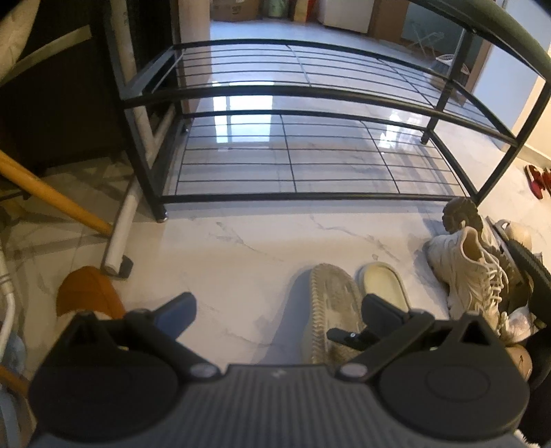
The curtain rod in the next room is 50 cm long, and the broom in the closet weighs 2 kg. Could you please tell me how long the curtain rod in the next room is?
50 cm

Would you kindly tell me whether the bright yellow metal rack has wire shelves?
It does have wire shelves, but the metal rack is black rather than bright yellow.

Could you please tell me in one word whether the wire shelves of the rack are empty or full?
Empty

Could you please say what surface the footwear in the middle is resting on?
A pale, smooth floor

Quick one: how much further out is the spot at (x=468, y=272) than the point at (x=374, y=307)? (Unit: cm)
25.1

